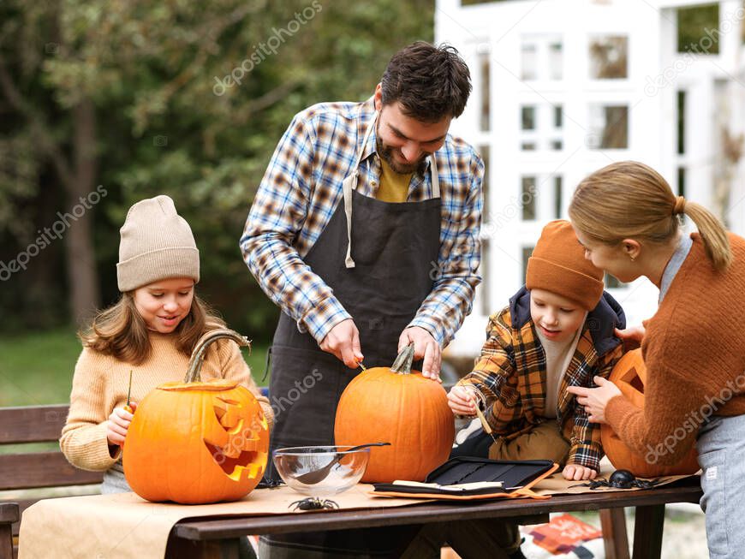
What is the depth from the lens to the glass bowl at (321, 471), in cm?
258.8
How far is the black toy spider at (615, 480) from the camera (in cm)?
284.4
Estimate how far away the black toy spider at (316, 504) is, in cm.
242.0
